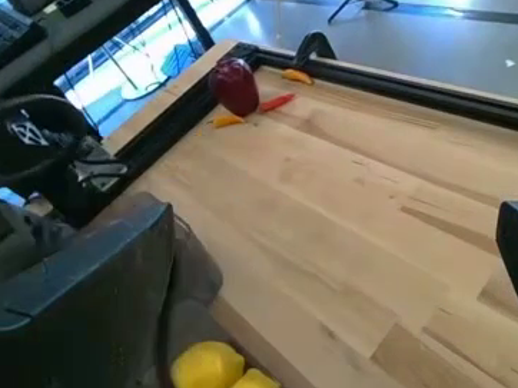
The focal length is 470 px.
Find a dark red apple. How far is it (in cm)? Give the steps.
Pixel: (231, 79)
Opposite edges: (222, 61), (248, 113)
Size in the image = √((248 - 222)² + (113 - 61)²) = 58 px
Physical size ≈ 8.7 cm
Distance = focal length · physical size / size in the image = 470 · 8.7 / 58 = 70.5 cm
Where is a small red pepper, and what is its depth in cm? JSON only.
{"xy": [279, 100], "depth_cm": 69.7}
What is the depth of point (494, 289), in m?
0.380
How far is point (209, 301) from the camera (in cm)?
48.7
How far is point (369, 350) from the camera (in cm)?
38.6
